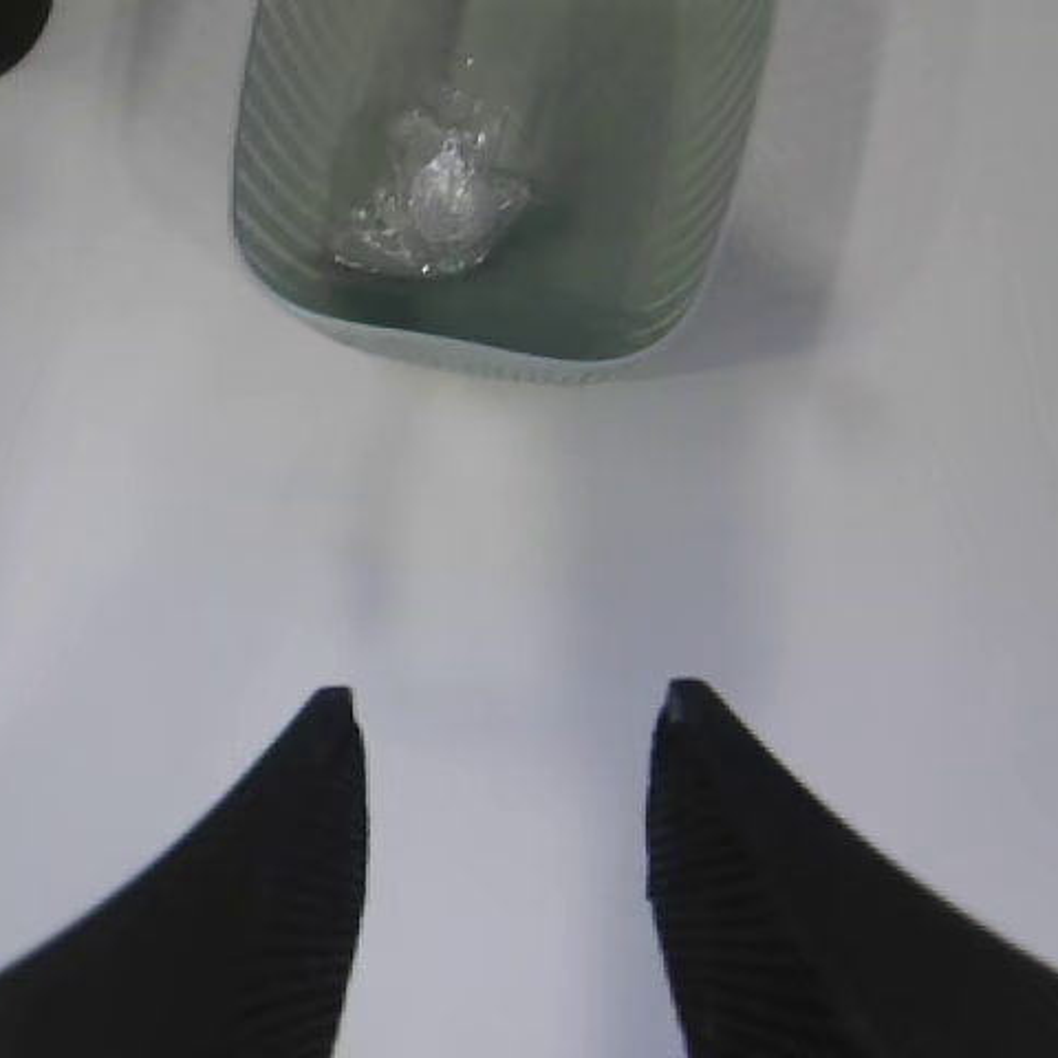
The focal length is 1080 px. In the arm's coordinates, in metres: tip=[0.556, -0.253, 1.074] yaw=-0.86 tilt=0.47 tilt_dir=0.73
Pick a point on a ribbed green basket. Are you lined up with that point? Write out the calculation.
Ribbed green basket: at (629, 98)
Going straight down, the gripper lands at: (496, 583)
Gap right in the image ≈ 0.053 m
Gap up in the image ≈ 0.187 m
Image right, in the arm's axes = (cos(yaw), sin(yaw)) = (cos(-0.86), sin(-0.86)) = (0.652, -0.758)
Image up, in the arm's axes = (-sin(yaw), cos(yaw)) = (0.758, 0.652)
Move = gap right * image right + gap up * image up = 0.053 * (0.652, -0.758) + 0.187 * (0.758, 0.652) = (0.176, 0.082) m
Target = tip + move = (0.556, -0.253) + (0.176, 0.082) = (0.732, -0.171) m
Length of the move = sqrt(0.176^2 + 0.082^2) = 0.194 m
Lined up (within 0.02 m)? 0.194 >= 0.02, so no
